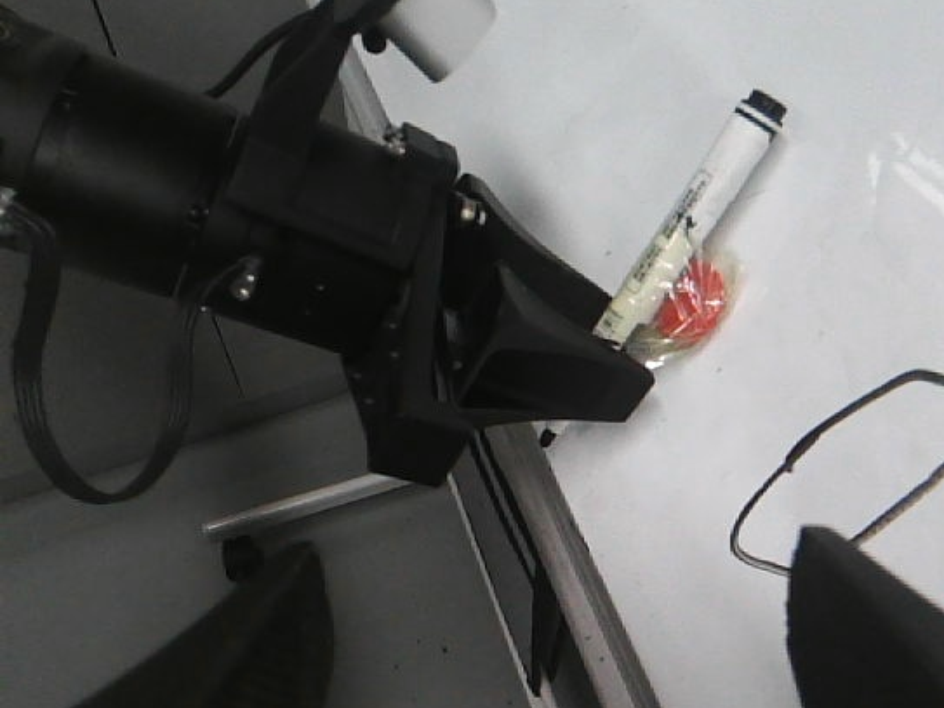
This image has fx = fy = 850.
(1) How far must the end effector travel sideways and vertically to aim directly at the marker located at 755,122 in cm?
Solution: To center the marker located at 755,122 on the tool axis, the gripper moves 6.0 cm right and 4.9 cm up.
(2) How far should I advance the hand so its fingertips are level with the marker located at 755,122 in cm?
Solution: The gripper's remaining advance to be level with the marker located at 755,122 is 17.0 cm.
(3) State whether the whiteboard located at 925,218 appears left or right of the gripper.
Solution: Relative to the gripper, the whiteboard located at 925,218 is on the right.
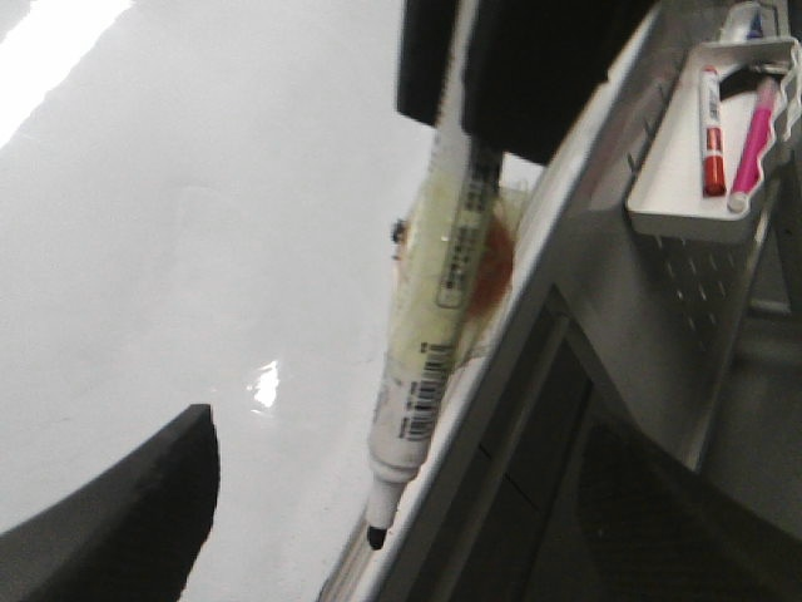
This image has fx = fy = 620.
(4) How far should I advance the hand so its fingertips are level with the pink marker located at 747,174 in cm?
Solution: The gripper's remaining advance to be level with the pink marker located at 747,174 is 35.9 cm.
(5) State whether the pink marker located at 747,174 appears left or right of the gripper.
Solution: Relative to the gripper, the pink marker located at 747,174 is on the right.
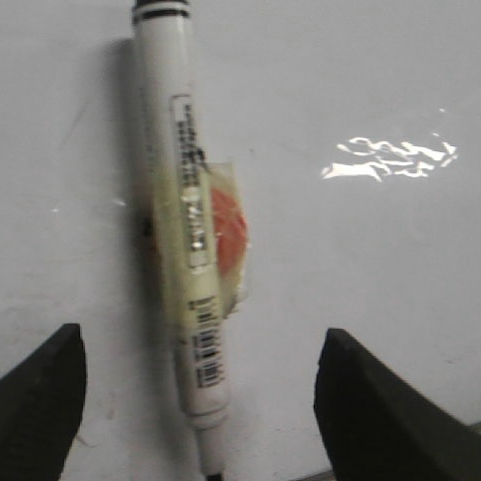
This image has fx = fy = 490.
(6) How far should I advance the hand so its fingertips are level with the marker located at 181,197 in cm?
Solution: The gripper's remaining advance to be level with the marker located at 181,197 is 2.5 cm.
